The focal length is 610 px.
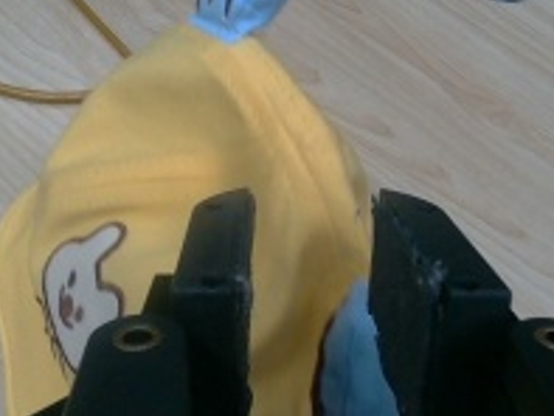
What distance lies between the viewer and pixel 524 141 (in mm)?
345

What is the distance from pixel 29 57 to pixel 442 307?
0.294 metres

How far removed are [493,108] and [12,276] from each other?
0.269 m

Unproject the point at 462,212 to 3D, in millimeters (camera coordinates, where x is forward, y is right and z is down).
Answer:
(314, 94, 2)

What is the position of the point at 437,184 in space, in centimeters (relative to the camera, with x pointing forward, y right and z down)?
(32.0, 8.2, -1.2)

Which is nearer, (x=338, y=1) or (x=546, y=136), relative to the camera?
(x=546, y=136)

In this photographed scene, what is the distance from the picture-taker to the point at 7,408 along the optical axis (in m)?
0.228

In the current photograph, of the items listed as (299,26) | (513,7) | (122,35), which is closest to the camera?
(122,35)

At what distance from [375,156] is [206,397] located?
25.6 cm

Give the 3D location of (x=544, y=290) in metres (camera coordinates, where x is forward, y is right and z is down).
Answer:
(0.300, 0.129, 0.040)

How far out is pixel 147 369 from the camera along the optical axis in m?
0.063

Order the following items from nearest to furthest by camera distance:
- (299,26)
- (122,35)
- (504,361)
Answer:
(504,361) < (122,35) < (299,26)

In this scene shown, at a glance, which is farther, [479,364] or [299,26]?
[299,26]

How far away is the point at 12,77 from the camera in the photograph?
0.303 meters

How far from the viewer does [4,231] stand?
0.258m

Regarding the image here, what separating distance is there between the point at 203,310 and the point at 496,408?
1.50 inches

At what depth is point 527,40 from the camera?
38.8 centimetres

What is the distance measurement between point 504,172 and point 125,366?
0.996 ft

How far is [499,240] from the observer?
0.310 m

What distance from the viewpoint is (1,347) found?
0.239 metres

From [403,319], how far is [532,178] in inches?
10.86

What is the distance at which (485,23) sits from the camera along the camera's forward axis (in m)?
0.389
